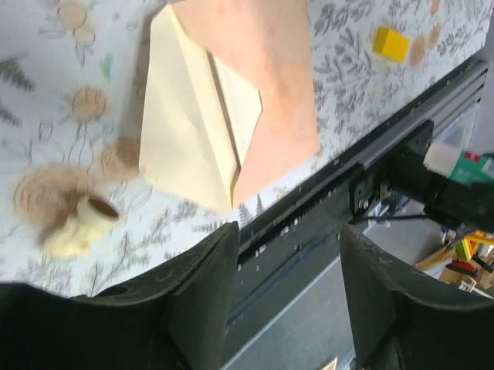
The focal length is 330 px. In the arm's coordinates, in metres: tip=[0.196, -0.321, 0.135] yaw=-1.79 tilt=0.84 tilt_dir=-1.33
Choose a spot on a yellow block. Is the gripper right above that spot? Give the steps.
Yellow block: at (392, 42)
Where the gripper would land: (162, 152)
Offset right in the image ≈ 0.257 m
Offset up in the image ≈ 0.048 m
Image right, in the arm's axes = (cos(yaw), sin(yaw)) = (cos(-1.79), sin(-1.79)) = (-0.217, -0.976)
Image up, in the arm's axes = (-sin(yaw), cos(yaw)) = (0.976, -0.217)
Move = offset right × image right + offset up × image up = 0.257 × (-0.217, -0.976) + 0.048 × (0.976, -0.217) = (-0.009, -0.261) m
Goal = tip + move = (0.196, -0.321) + (-0.009, -0.261) = (0.187, -0.582) m
Distance to move = √((-0.009)² + (-0.261)²) = 0.261 m
Lined up (within 0.02 m)? 0.261 ≥ 0.02, so no
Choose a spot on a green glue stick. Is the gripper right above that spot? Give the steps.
Green glue stick: at (467, 167)
Where the gripper would land: (162, 152)
Offset right in the image ≈ 0.117 m
Offset up in the image ≈ 0.003 m
Image right, in the arm's axes = (cos(yaw), sin(yaw)) = (cos(-1.79), sin(-1.79)) = (-0.217, -0.976)
Image up, in the arm's axes = (-sin(yaw), cos(yaw)) = (0.976, -0.217)
Move = offset right × image right + offset up × image up = 0.117 × (-0.217, -0.976) + 0.003 × (0.976, -0.217) = (-0.022, -0.115) m
Goal = tip + move = (0.196, -0.321) + (-0.022, -0.115) = (0.174, -0.436) m
Distance to move = √((-0.022)² + (-0.115)²) = 0.117 m
Lined up (within 0.02 m)? 0.117 ≥ 0.02, so no
